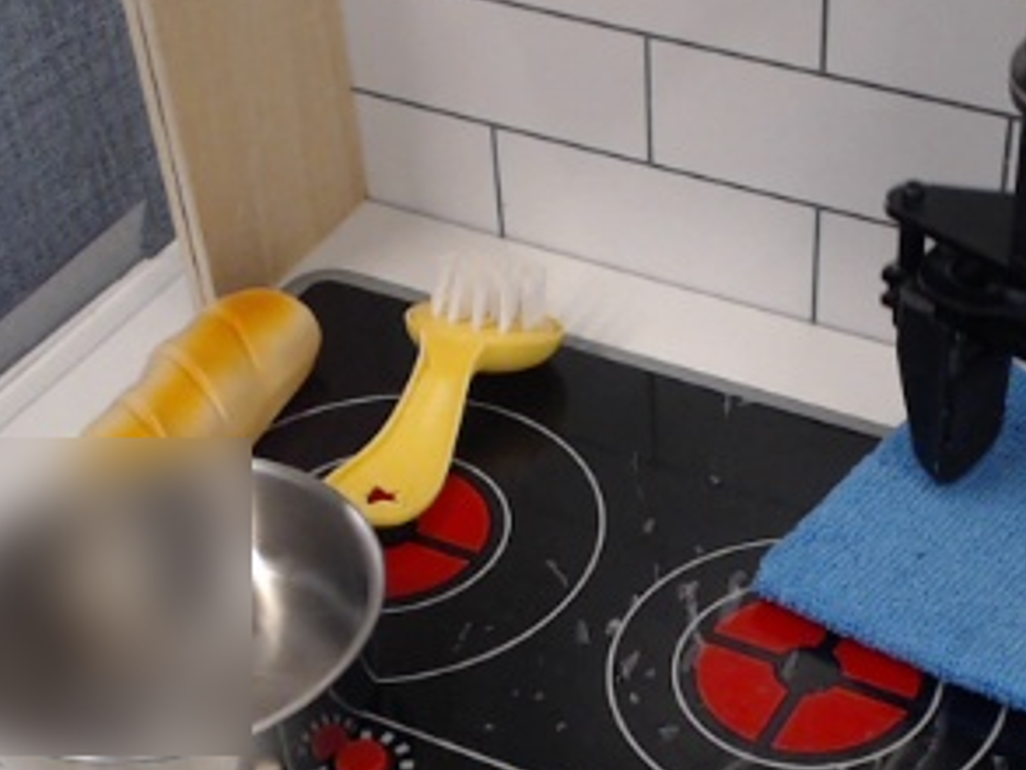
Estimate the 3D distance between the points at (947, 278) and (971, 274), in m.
0.007
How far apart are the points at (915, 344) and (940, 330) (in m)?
0.009
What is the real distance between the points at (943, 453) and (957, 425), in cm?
0.7
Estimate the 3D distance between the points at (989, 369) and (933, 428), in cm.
2.0
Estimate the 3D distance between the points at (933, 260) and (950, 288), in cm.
0.8
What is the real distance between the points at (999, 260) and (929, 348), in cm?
3.1
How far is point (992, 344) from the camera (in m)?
0.485
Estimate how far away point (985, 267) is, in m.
0.488
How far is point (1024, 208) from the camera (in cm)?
44.7
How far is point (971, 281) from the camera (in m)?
0.486
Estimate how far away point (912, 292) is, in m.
0.480
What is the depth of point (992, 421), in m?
0.517
